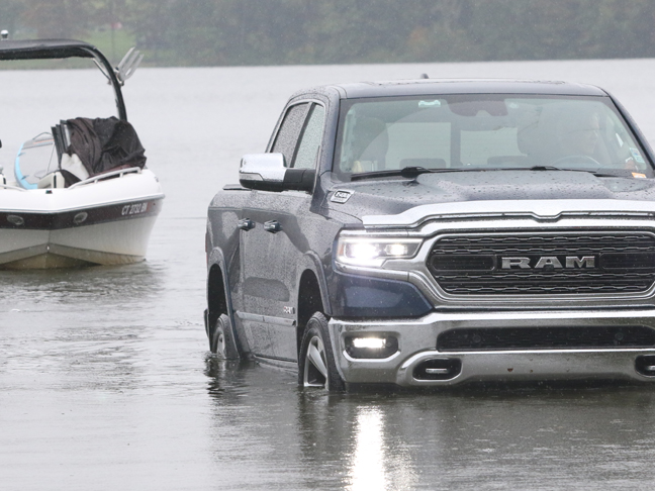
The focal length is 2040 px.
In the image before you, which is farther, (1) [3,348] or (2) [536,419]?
(1) [3,348]

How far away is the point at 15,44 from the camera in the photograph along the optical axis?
897 inches

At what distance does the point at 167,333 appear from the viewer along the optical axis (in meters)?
15.6

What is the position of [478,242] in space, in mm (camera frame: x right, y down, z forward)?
(716, -12, 9676)

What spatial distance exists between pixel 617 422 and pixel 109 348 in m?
5.75

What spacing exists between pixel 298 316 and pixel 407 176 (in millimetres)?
924

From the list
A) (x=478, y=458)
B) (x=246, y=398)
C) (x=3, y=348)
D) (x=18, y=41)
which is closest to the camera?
(x=478, y=458)

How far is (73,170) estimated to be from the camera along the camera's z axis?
22.8 meters

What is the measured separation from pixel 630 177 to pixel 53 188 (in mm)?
12932

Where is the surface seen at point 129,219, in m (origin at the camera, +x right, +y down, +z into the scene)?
(-2.25, -0.29, 23.10)

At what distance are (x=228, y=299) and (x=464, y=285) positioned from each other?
2696mm

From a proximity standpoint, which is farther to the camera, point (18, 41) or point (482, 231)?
point (18, 41)

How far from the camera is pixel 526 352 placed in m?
9.67

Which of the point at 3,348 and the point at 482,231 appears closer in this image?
the point at 482,231

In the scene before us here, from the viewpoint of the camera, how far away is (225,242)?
1212cm

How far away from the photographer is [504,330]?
970 centimetres

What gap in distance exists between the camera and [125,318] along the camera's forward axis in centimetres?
1705

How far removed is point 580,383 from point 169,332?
5.84 m

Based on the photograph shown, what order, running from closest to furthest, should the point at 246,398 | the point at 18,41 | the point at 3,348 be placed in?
the point at 246,398
the point at 3,348
the point at 18,41

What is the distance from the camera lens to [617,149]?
428 inches

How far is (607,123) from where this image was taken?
432 inches

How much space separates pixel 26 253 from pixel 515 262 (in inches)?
530

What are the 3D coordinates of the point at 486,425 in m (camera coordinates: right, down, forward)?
(0.74, 0.84, 9.49)
